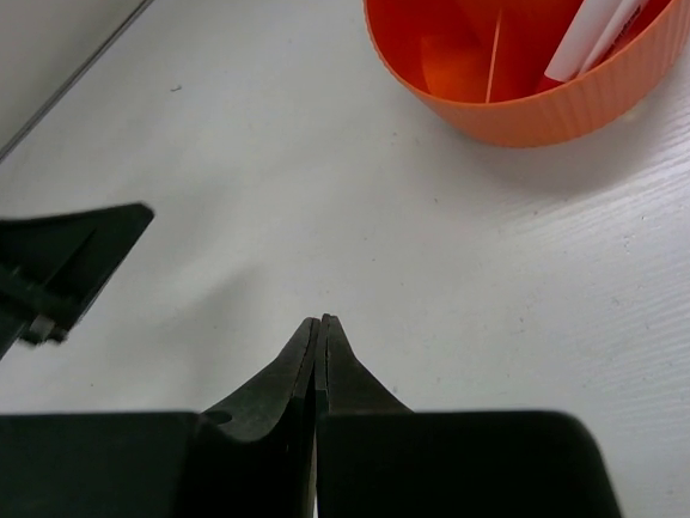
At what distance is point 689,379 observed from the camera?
235 millimetres

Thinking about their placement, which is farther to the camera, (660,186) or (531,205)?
(531,205)

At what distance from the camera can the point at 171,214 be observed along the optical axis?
46.5 cm

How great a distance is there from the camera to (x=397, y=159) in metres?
0.335

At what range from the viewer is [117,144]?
0.527 metres

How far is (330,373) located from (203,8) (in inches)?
18.81

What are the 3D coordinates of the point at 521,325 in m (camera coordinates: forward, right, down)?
(0.280, 0.105, 0.040)

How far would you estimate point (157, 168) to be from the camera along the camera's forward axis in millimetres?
483

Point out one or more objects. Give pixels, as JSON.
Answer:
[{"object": "holder", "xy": [518, 89]}]

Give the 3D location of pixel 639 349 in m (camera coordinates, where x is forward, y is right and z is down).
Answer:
(0.248, 0.155, 0.048)

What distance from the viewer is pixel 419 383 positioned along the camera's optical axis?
31.2cm

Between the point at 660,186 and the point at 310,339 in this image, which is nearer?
the point at 310,339

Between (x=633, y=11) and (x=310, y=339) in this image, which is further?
(x=633, y=11)

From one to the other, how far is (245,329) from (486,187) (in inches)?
8.87

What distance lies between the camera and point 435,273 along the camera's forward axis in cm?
31.2

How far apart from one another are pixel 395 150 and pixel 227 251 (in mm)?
176

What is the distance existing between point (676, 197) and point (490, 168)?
0.327 feet

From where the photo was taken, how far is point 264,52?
0.415 m
